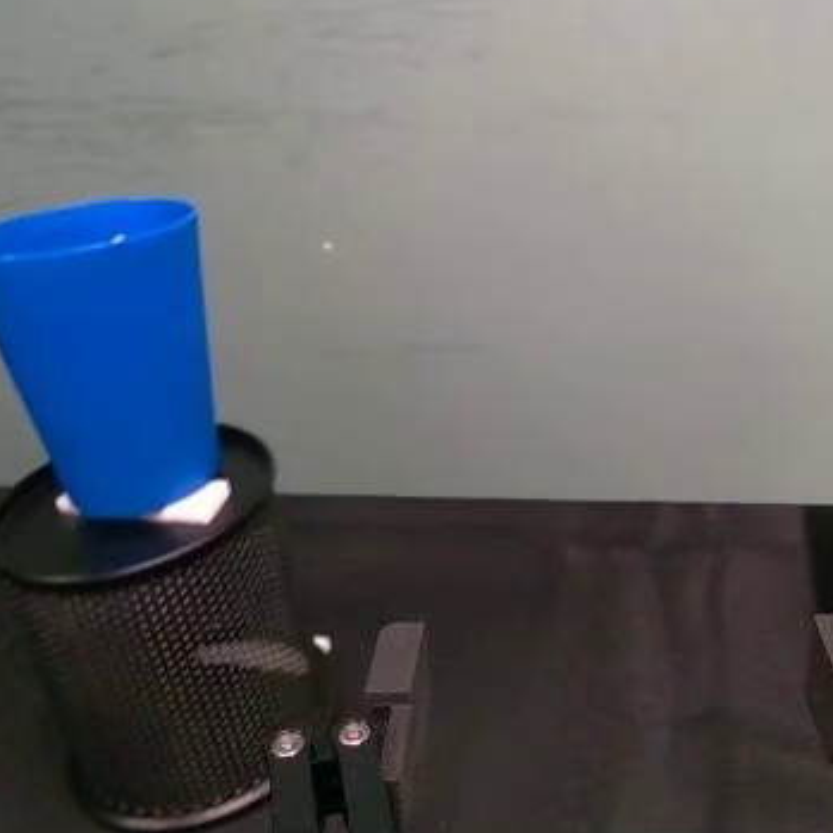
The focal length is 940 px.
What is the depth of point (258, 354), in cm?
78.3
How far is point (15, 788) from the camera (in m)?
0.304
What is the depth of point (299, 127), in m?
0.701
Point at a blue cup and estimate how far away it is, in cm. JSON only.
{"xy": [84, 289], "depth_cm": 23.2}
